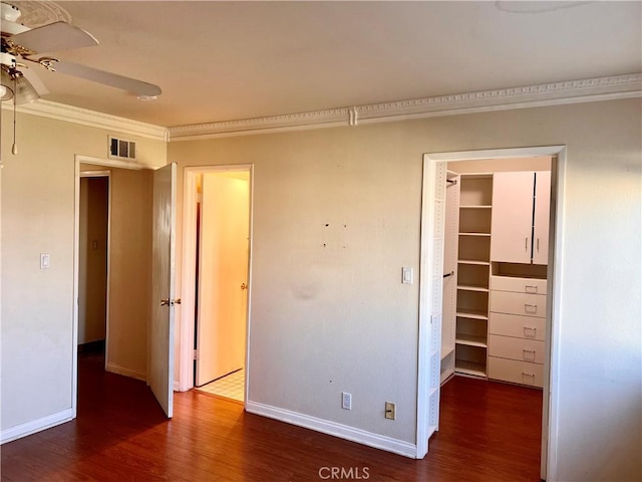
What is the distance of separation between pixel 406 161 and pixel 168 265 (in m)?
1.96

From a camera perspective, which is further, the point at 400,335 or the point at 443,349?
the point at 443,349

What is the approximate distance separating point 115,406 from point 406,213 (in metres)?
2.82

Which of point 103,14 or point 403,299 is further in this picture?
point 403,299

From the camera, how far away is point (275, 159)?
3.65m

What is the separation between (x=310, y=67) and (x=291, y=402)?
2473 millimetres

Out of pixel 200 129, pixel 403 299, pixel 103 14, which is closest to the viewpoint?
pixel 103 14

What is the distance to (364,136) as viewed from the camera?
3275 millimetres

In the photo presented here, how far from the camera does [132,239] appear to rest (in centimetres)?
443

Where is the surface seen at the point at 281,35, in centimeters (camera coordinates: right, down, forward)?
(-17, -88, 201)

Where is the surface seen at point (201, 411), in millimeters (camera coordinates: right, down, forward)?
(-974, 1381, 3789)

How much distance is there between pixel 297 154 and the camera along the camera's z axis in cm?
355

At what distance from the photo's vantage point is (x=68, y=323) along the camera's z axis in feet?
11.6

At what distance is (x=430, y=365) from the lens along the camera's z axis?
3275 millimetres

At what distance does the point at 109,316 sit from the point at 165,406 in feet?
4.67

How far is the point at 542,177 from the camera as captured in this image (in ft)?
14.6

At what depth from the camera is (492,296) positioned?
4.69 m

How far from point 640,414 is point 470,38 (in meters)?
2.17

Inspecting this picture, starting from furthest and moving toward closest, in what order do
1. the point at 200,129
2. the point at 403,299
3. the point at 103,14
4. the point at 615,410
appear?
the point at 200,129 > the point at 403,299 > the point at 615,410 > the point at 103,14

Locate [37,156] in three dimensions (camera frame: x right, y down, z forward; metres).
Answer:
(-2.00, -0.60, 3.29)

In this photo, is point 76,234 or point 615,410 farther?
point 76,234

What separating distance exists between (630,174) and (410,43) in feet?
4.68

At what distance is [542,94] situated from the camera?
269 cm
